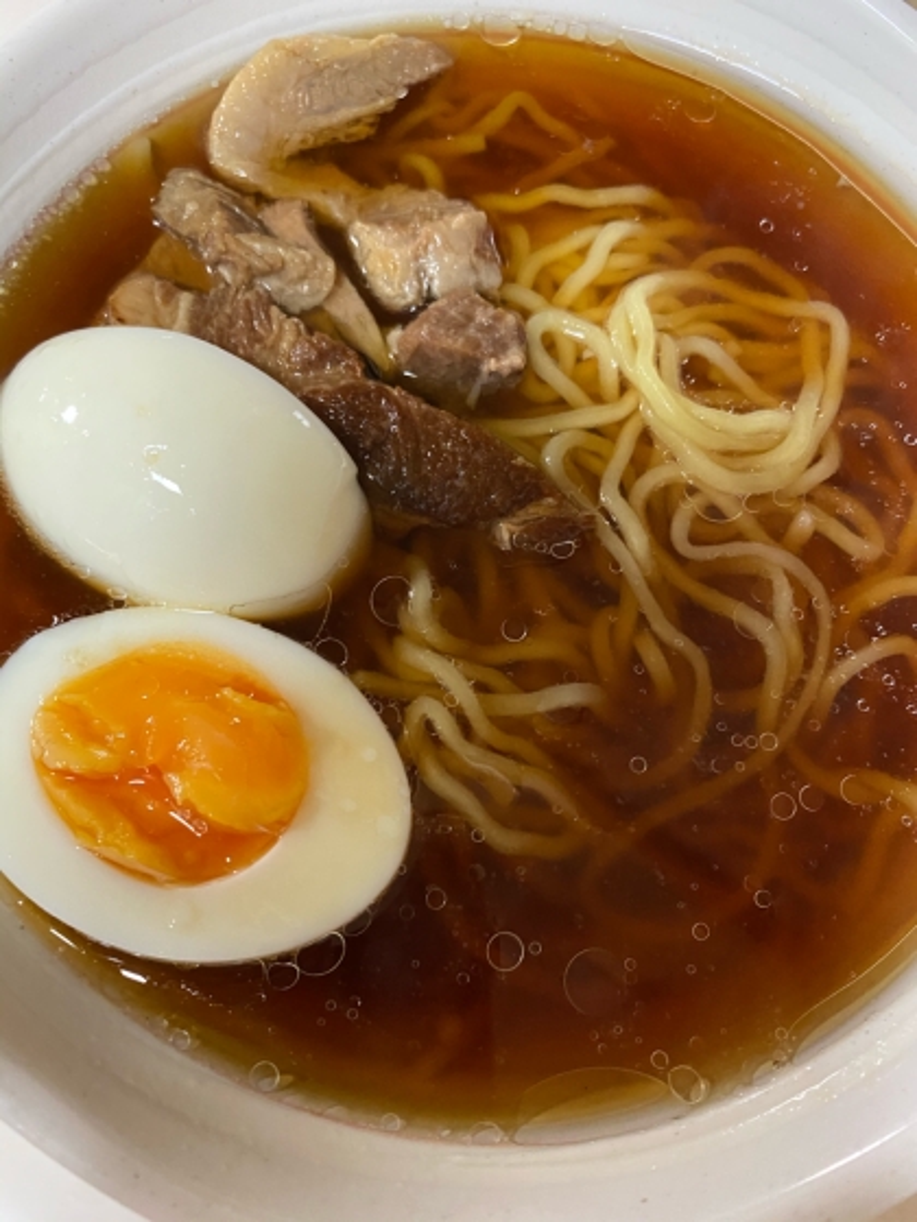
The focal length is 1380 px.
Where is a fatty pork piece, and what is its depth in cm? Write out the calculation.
Position in the image: (367, 417)
Opposite edges: (132, 278), (573, 540)
Size in pixels = sqrt((573 - 132)**2 + (540 - 278)**2) = 513 px
Actual size ~ 7.5 cm
Distance from the camera = focal length * actual size / size in pixels = 1380 * 7.5 / 513 = 20.2 cm
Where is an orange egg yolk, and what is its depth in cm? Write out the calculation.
Position in the image: (171, 762)
Opposite edges: (33, 734), (304, 791)
Size in pixels = sqrt((304 - 33)**2 + (791 - 734)**2) = 277 px
Actual size ~ 3.4 cm
Distance from the camera = focal length * actual size / size in pixels = 1380 * 3.4 / 277 = 16.9 cm
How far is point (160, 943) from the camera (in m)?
0.18
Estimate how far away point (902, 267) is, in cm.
22.8
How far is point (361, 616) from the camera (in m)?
0.20
